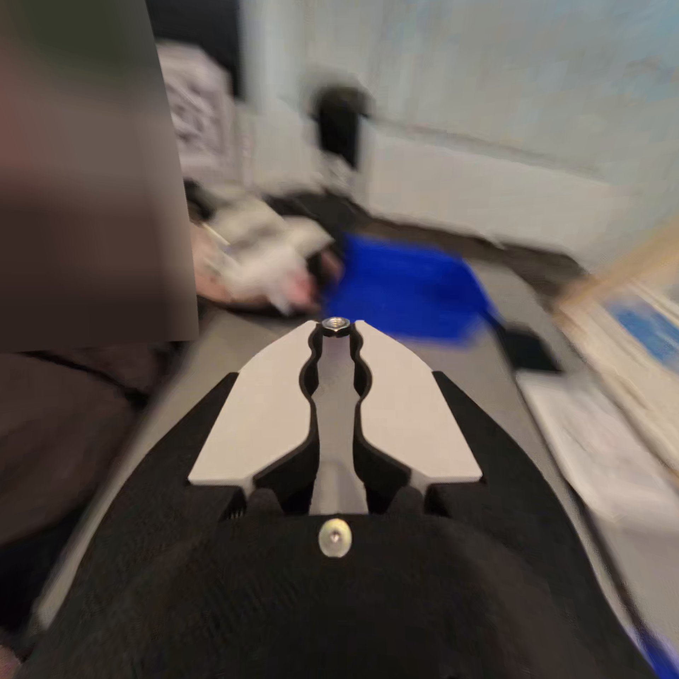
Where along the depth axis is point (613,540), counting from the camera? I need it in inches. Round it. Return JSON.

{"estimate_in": 14}

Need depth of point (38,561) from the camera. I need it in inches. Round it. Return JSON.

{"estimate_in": 14}

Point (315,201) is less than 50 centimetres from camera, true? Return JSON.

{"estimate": true}

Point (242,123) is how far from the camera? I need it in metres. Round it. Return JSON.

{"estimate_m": 2.09}

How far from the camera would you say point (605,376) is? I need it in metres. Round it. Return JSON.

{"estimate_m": 0.37}

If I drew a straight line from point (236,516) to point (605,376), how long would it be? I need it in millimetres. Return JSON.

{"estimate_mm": 477}

